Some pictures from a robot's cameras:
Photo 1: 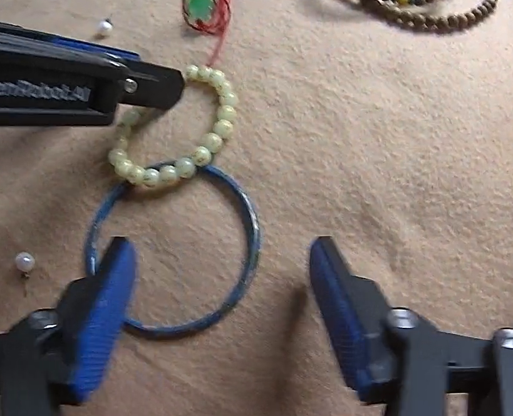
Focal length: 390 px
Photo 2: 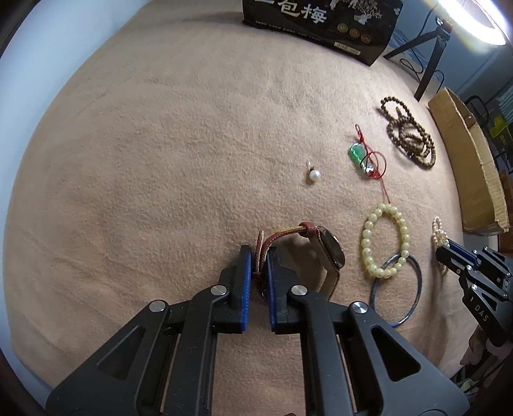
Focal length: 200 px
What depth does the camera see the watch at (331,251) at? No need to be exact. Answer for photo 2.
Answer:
0.10 m
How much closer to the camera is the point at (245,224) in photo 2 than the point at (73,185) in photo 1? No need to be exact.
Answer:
0.03 m
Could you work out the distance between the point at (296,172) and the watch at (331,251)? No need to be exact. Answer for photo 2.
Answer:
0.07 m
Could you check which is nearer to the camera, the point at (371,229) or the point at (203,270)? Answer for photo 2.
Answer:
the point at (203,270)
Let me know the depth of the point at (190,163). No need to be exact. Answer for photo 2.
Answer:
0.14 m
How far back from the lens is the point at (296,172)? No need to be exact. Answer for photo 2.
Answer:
0.15 m
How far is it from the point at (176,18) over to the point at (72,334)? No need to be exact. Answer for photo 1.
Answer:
0.17 m
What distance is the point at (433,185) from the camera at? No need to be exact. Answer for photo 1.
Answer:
0.14 m
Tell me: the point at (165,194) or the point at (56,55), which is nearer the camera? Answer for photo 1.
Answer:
the point at (56,55)
